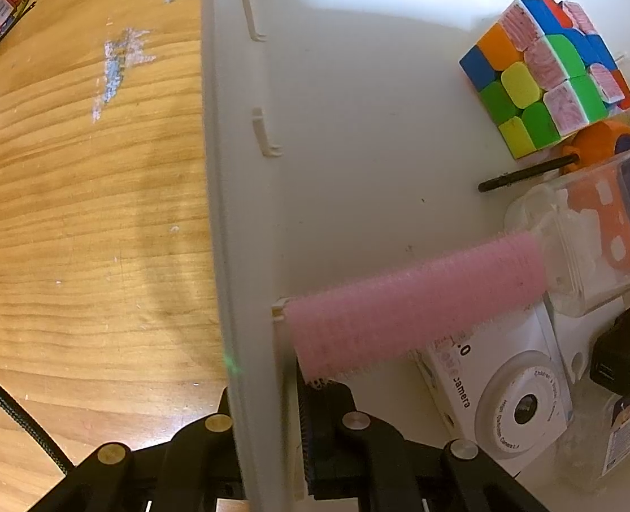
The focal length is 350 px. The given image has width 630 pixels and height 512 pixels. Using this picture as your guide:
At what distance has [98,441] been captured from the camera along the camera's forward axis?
31.0cm

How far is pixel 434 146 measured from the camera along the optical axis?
364mm

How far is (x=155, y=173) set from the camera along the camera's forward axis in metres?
0.343

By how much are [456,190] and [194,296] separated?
304 mm

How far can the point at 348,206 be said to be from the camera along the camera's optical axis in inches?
13.74

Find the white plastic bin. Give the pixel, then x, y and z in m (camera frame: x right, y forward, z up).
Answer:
(338, 58), at (0.032, 0.363, 0.232)

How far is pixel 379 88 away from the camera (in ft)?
1.194

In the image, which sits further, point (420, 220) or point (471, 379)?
point (420, 220)

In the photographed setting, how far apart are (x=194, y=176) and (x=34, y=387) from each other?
335mm

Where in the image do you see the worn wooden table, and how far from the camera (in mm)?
(55, 228), 325 mm

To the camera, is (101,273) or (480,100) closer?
(101,273)

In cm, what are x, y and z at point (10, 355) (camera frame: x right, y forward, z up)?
(-38.5, 30.3, -12.7)

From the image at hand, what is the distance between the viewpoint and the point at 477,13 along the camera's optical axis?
0.389 m

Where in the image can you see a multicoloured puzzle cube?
(547, 75)

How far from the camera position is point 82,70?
34.3 cm

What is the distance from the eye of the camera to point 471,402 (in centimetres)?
29.0

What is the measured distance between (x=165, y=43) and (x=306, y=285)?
0.354 m

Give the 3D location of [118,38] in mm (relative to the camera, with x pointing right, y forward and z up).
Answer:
(-258, 351, 304)

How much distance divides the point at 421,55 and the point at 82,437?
2.069ft

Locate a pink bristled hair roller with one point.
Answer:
(417, 307)
